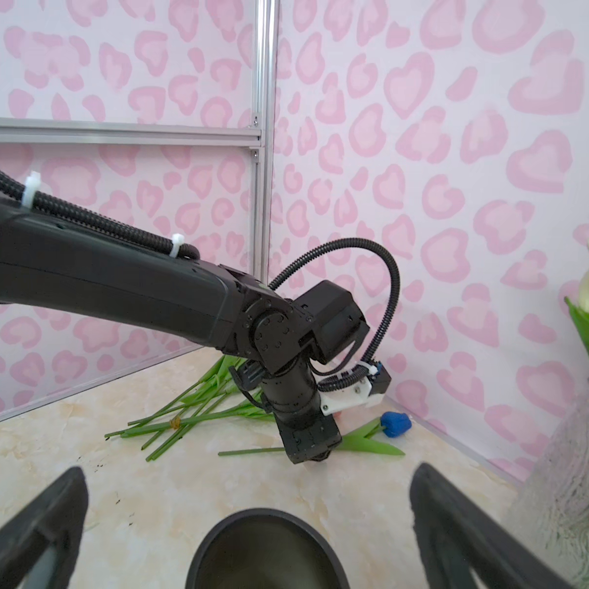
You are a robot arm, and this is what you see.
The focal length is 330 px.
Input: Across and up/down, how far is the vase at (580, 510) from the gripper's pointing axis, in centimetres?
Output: It's 30.7 cm right and 20.9 cm down.
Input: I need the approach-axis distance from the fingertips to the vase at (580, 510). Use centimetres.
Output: 12.0 cm in the pointing direction.
